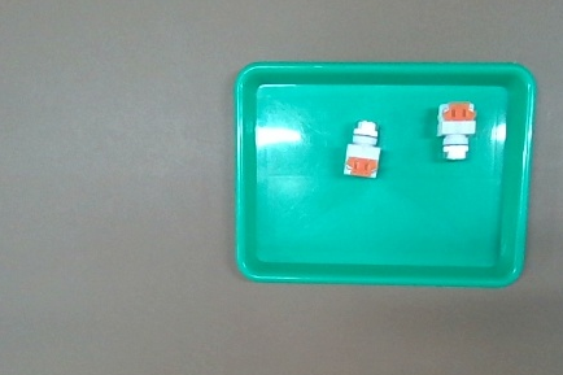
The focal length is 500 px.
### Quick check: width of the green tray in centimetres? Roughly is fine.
34 centimetres

